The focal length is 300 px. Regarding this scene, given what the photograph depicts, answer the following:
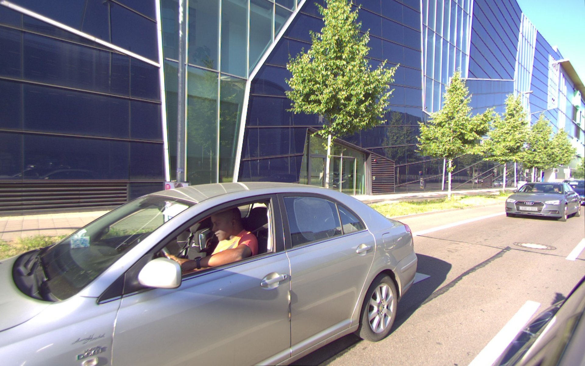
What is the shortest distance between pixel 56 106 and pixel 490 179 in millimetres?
38847

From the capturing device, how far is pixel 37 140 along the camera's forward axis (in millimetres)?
8673

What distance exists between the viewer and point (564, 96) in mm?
59727

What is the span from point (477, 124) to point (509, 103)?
34.8 ft

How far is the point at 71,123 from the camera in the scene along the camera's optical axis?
360 inches

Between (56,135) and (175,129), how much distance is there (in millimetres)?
3536

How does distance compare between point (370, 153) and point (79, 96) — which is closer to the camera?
point (79, 96)

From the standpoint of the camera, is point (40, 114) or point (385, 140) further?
point (385, 140)

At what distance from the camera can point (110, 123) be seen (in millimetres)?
9809

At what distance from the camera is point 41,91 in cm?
870

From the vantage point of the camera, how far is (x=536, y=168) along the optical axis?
96.9ft

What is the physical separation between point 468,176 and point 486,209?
16939 mm

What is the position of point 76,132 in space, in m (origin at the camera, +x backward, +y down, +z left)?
(-9.24, -1.37, 6.48)

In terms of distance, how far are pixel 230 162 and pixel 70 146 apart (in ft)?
17.8

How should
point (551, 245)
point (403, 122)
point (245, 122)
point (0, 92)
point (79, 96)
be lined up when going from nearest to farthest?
point (551, 245) → point (0, 92) → point (79, 96) → point (245, 122) → point (403, 122)

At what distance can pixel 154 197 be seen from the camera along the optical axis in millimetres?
2701

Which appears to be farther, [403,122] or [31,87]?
[403,122]

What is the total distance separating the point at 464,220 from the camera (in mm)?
10358

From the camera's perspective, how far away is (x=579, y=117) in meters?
73.9

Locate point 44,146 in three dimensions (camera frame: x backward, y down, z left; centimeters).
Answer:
(-875, -93, 707)

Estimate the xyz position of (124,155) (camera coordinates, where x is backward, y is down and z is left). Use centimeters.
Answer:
(-1011, -77, 547)

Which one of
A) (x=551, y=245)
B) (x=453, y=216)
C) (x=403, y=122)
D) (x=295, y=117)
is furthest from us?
(x=403, y=122)

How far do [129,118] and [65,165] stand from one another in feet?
7.71
